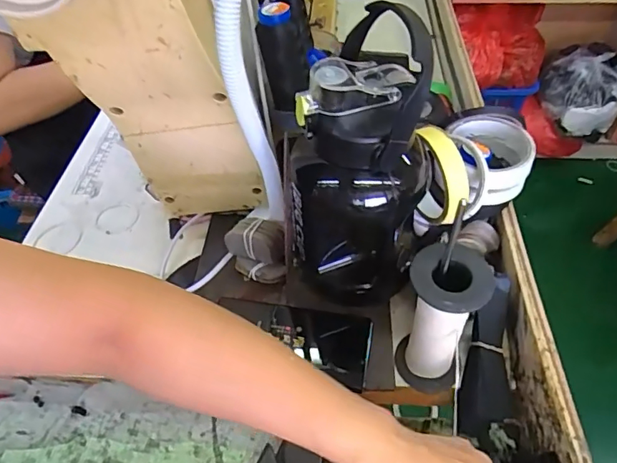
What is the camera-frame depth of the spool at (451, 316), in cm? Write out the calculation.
Opposite edges: (468, 247), (402, 379)
Actual size across the line of sight ≈ 12.2 cm
Size in the image = sqrt((468 - 402)^2 + (379 - 247)^2) = 148 px
Focal length ≈ 490 px
Distance from the camera = focal length * actual size / size in the image = 490 * 12.2 / 148 = 40.4 cm
